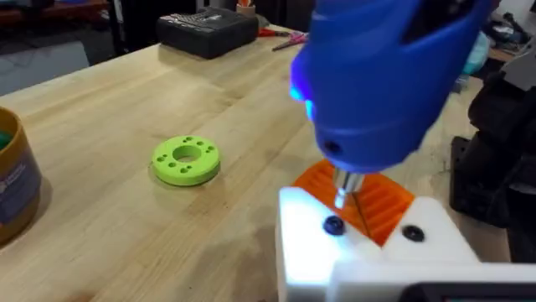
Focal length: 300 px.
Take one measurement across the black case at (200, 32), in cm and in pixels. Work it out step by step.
Real size ~ 26.2 cm
Opposite edges: (157, 32), (256, 32)
Size in the image = 256 - 157 = 99 px
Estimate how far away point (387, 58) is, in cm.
9.7
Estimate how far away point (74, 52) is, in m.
1.40
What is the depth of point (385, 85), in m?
0.10
